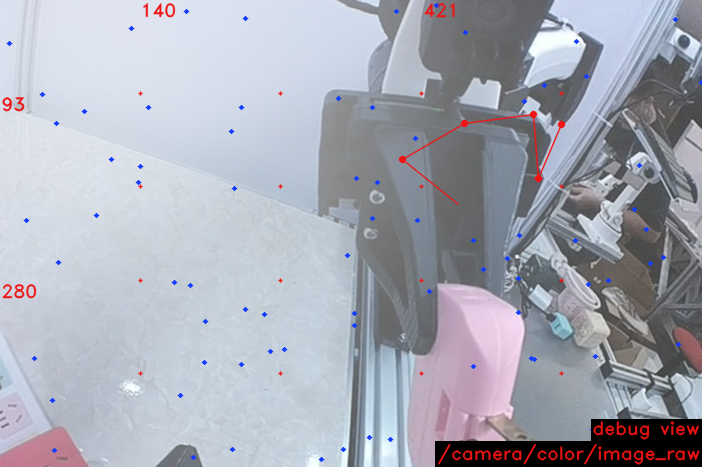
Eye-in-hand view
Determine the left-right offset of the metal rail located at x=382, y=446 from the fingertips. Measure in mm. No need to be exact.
right by 65

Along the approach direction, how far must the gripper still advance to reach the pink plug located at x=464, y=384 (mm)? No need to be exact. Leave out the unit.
10

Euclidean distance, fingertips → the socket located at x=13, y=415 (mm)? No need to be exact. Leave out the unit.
315

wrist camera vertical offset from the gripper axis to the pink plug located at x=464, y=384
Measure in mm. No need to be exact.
up by 16

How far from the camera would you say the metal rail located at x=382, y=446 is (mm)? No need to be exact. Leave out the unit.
417

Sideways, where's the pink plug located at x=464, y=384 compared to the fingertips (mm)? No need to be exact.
right by 34

